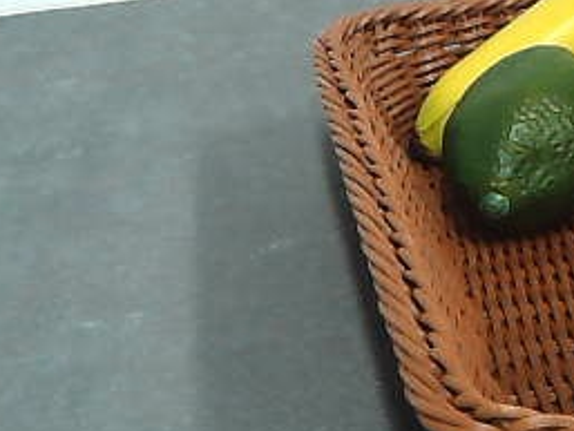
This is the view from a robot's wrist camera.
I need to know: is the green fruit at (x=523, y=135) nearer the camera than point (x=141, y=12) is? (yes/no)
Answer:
Yes.
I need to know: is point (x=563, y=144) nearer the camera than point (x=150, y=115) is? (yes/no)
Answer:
Yes.
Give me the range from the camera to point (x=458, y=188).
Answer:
36.0 cm.
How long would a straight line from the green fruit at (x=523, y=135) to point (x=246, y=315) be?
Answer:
11.5 cm.
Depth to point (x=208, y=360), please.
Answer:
34.1 cm.
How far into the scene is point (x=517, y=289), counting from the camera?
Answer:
34.2 cm.
